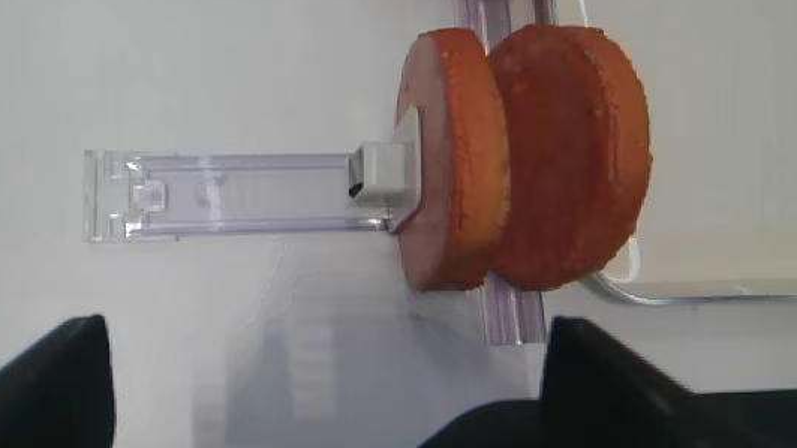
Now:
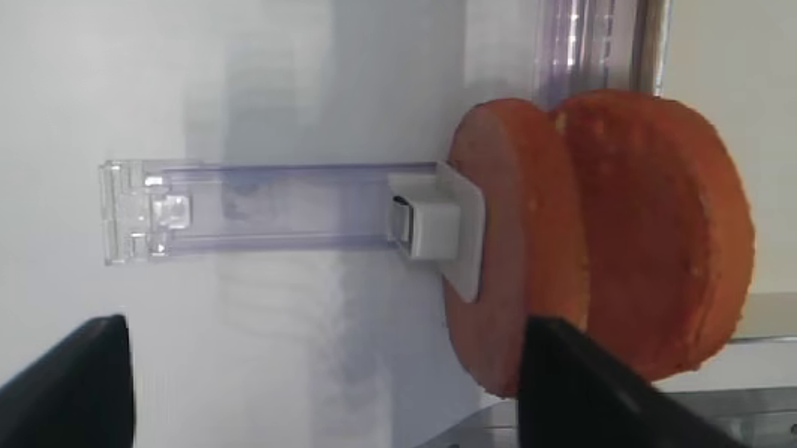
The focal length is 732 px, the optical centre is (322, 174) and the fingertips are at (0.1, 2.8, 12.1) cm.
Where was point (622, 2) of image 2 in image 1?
[518, 17]
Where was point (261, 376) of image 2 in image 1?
[235, 371]
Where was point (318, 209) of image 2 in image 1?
[283, 197]
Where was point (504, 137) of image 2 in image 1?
[433, 49]
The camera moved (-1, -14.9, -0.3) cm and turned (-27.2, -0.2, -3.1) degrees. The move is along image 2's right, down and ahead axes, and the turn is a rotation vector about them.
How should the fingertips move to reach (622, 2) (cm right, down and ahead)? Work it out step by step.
Same point in image 1: (518, 17)
Lens distortion: small
Without the rotation = (518, 17) rotated by (27.2, 0.2, 3.1) degrees = (593, -410)
Parallax in y = -410 - 2 = -412 px
Pixels from centre = -410 - 174 = -584 px
Depth = (focal length * move down - pixels from centre * move ahead) / parallax = (732 * (-14.9) - (-584) * (-0.3)) / (-412) = (-10906.8 - 175.2) / (-412) = -11082 / (-412) = 26.9 cm
Right of the camera = (x - centre x) * depth / focal length = (622 - 322) * 26.9 / 732 = 11.0 cm
Down from the camera = (y - centre y) * depth / focal length = (2 - 174) * 26.9 / 732 = -6.3 cm
Offset = (right, down, depth) - fingertips = (11.0, -6.3, 26.9) - (0.1, 2.8, 12.1) = (10.9, -9.1, 14.8) cm
Would the fingertips close on that exact spot? no
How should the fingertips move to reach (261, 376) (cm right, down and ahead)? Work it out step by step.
Same point in image 1: (235, 371)
Lens distortion: small
Without the rotation = (235, 371) rotated by (27.2, 0.2, 3.1) degrees = (238, 12)
Parallax in y = 12 - 376 = -364 px
Pixels from centre = 12 - 174 = -162 px
Depth = (focal length * move down - pixels from centre * move ahead) / parallax = (732 * (-14.9) - (-162) * (-0.3)) / (-364) = (-10906.8 - 48.6) / (-364) = -10955.4 / (-364) = 30.1 cm
Right of the camera = (x - centre x) * depth / focal length = (261 - 322) * 30.1 / 732 = -2.5 cm
Down from the camera = (y - centre y) * depth / focal length = (376 - 174) * 30.1 / 732 = 8.3 cm
Offset = (right, down, depth) - fingertips = (-2.5, 8.3, 30.1) - (0.1, 2.8, 12.1) = (-2.6, 5.5, 18.0) cm
Would the fingertips close on that exact spot? no
